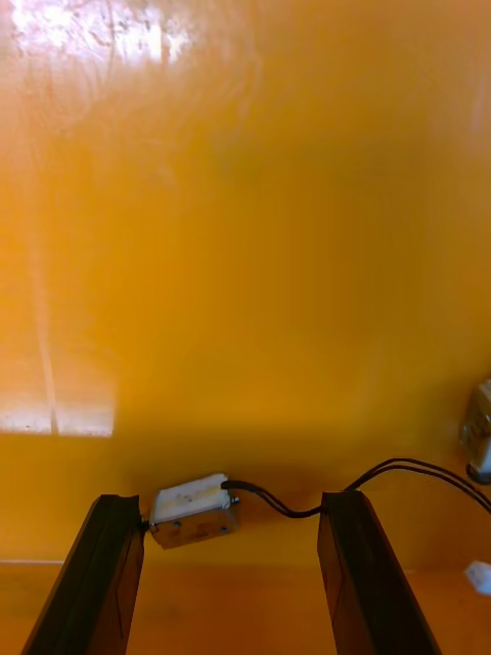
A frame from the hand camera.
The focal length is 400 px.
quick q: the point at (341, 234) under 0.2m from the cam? yep
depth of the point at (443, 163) I'd estimate 0.073m.
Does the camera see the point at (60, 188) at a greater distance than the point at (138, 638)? nope
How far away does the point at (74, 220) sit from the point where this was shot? It's roughly 0.075m from the lens.
